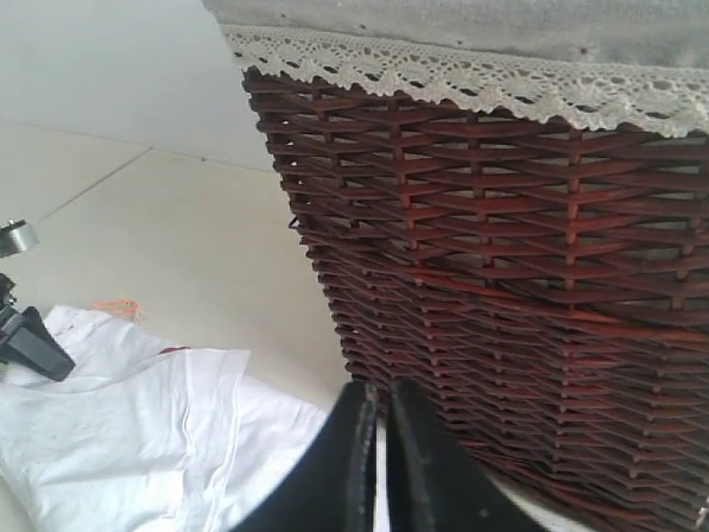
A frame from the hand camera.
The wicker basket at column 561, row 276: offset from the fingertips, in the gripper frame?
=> 8.7 cm to the right, 3.0 cm down, 15.7 cm forward
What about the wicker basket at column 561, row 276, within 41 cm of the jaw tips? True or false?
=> True
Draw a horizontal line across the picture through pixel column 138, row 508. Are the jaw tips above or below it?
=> Above
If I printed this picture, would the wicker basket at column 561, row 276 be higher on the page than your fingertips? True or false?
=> True
